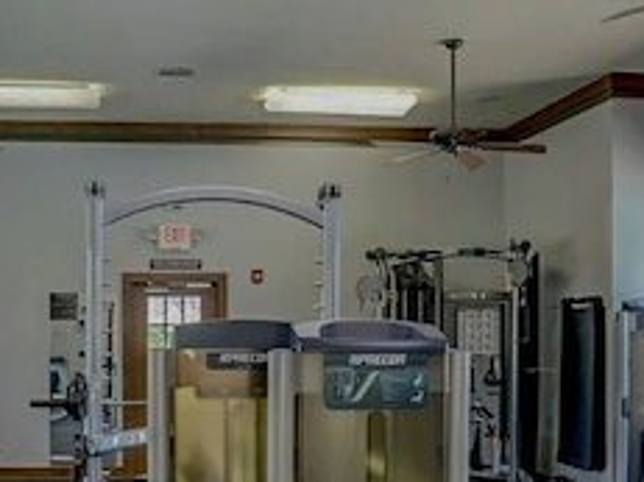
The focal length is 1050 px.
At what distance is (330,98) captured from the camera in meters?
8.42

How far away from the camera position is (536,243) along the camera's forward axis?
923cm

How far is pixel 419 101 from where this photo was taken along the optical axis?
863cm

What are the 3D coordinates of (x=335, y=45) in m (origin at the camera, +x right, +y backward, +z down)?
(0.09, -7.00, -1.26)

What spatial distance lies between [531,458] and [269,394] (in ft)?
19.5

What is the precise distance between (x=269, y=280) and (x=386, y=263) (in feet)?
3.71

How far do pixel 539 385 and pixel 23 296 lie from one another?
458 cm

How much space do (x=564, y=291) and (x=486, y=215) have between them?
58.2 inches

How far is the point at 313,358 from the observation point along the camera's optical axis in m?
3.40

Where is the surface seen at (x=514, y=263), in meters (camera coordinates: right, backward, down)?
(1.56, -8.57, 0.19)

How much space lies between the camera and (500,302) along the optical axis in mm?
8914

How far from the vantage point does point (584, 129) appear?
8274 millimetres

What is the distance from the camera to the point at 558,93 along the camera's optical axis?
27.6 feet

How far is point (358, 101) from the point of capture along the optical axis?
27.8 ft

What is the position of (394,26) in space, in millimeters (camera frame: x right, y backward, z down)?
(440, -6546, -1296)

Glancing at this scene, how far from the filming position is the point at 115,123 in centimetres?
938
